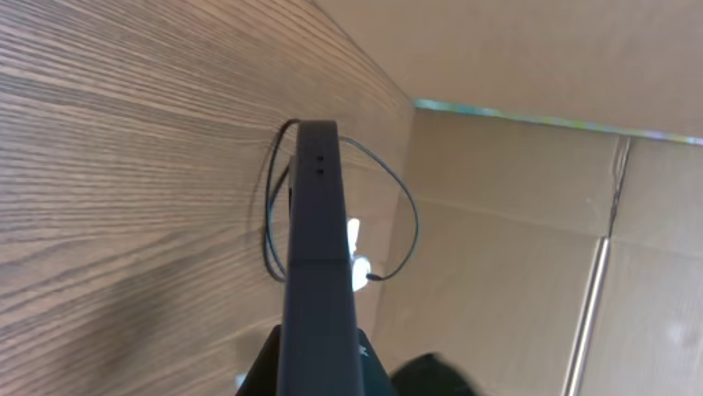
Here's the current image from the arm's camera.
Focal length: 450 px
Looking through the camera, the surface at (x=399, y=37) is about 0.581 metres away.
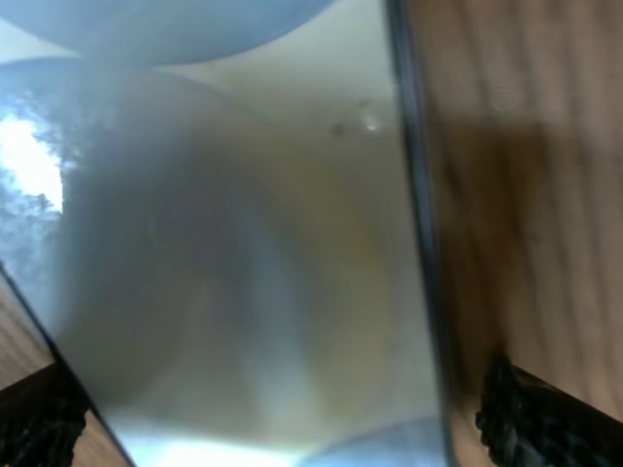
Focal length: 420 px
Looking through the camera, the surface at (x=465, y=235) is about 0.082 metres away.
